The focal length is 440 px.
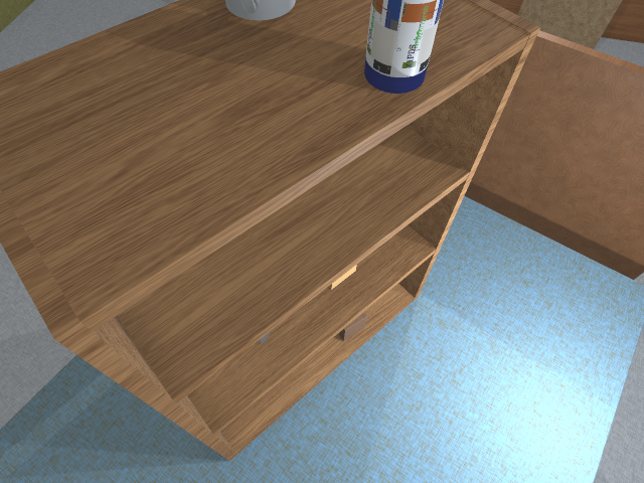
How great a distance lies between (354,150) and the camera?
0.323 metres

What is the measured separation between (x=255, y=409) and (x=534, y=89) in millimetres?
816

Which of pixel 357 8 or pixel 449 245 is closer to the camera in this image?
pixel 357 8

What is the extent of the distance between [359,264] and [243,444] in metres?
0.354

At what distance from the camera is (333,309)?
2.136 ft

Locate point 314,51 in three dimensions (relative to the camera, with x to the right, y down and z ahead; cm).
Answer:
(-0.7, -16.4, 37.9)

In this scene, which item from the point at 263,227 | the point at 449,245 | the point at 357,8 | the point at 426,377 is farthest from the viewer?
the point at 449,245

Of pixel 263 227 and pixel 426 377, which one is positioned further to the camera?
pixel 426 377

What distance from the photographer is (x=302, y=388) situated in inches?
30.31

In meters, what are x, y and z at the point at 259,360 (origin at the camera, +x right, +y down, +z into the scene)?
(-0.087, 0.166, 0.609)

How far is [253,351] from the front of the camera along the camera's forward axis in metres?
0.615

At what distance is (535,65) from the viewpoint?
849 mm

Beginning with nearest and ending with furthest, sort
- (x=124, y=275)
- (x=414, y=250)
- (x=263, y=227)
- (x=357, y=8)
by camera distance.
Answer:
1. (x=124, y=275)
2. (x=357, y=8)
3. (x=263, y=227)
4. (x=414, y=250)

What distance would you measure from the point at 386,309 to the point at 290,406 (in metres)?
0.255

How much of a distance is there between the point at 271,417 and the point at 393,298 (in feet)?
1.045

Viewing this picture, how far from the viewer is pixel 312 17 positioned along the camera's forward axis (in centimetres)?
40.7

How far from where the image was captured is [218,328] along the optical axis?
17.24 inches

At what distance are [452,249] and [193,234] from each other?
76.2 centimetres

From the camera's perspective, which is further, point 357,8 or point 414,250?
point 414,250

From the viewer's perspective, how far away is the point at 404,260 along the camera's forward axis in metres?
0.698

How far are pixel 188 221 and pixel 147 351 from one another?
0.670 feet

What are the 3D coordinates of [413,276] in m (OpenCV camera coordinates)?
(0.171, 0.065, 0.821)

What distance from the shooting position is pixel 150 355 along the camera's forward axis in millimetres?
423
